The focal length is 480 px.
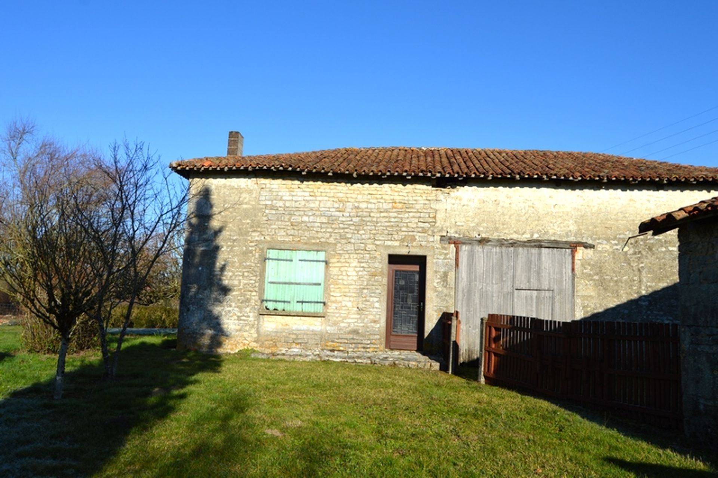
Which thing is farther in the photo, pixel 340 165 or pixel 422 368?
pixel 340 165

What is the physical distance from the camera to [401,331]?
10.7 m

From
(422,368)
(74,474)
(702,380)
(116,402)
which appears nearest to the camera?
(74,474)

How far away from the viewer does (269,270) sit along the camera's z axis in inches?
420

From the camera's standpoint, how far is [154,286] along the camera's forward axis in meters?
20.2

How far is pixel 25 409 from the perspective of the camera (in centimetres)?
553

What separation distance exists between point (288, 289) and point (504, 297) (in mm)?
4685

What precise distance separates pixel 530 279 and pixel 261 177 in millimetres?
6316

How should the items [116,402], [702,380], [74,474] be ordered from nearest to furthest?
[74,474] → [702,380] → [116,402]

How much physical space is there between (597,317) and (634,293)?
924 mm

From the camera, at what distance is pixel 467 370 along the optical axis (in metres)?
9.48

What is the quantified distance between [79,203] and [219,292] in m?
3.76

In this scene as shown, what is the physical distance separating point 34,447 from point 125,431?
0.79m

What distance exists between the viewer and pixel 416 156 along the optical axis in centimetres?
1255

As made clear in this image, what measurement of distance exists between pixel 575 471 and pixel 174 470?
330 cm

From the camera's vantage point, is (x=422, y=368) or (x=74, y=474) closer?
(x=74, y=474)

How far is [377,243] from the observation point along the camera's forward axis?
418 inches

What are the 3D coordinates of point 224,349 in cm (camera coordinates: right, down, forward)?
(-292, 241, 1054)

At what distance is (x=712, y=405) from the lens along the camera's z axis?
4.88 metres

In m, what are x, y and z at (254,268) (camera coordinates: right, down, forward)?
(-2.31, 0.66, 10.67)

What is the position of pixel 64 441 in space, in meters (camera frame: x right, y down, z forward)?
(-2.78, 1.91, 4.56)

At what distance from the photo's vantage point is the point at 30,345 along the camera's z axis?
975 centimetres
